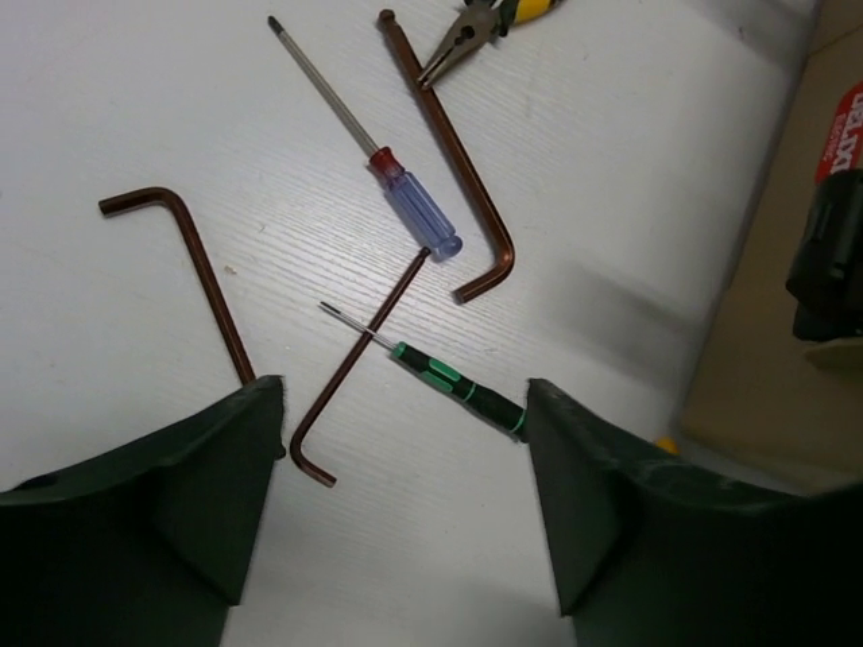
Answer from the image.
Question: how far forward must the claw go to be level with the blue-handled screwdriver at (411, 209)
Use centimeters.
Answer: The approach-axis offset between the TCP and the blue-handled screwdriver at (411, 209) is 16.6 cm.

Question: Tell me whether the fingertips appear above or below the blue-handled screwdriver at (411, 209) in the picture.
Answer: In the picture, the fingertips are below the blue-handled screwdriver at (411, 209).

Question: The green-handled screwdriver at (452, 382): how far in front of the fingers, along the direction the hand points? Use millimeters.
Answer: Ignoring sideways offset, the green-handled screwdriver at (452, 382) is ahead of the fingertips along the approach axis by 88 mm.

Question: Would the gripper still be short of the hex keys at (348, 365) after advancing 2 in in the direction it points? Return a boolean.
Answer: True

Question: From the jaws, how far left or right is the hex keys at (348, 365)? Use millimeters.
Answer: To be in line with the hex keys at (348, 365), the fingertips should slide 36 mm left.

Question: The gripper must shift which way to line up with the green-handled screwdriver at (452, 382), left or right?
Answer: Relative to the gripper, the green-handled screwdriver at (452, 382) is on the right.

